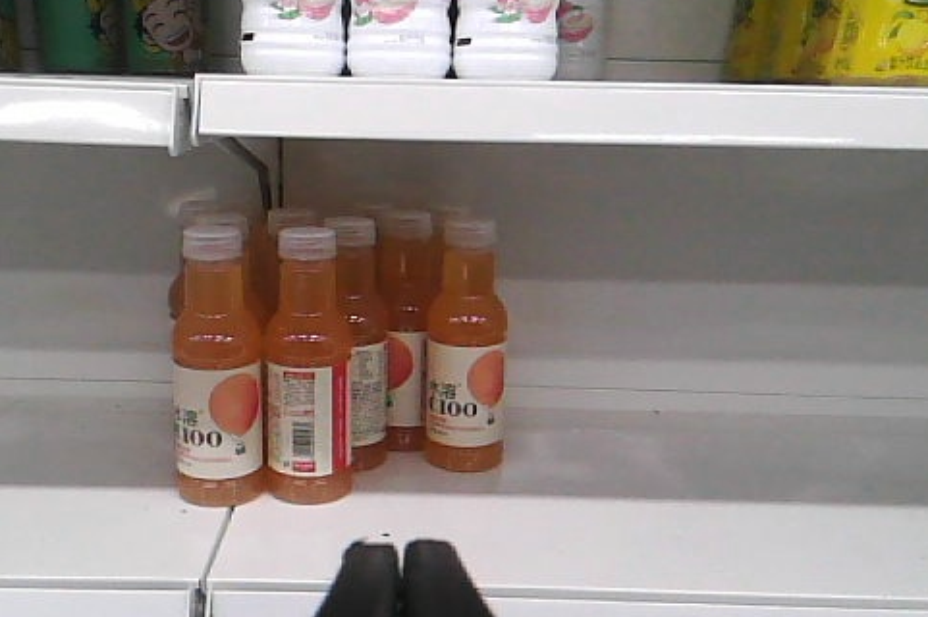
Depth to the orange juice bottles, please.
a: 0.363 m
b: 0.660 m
b
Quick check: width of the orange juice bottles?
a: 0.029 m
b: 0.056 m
b
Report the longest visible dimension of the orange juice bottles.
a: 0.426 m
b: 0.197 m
b
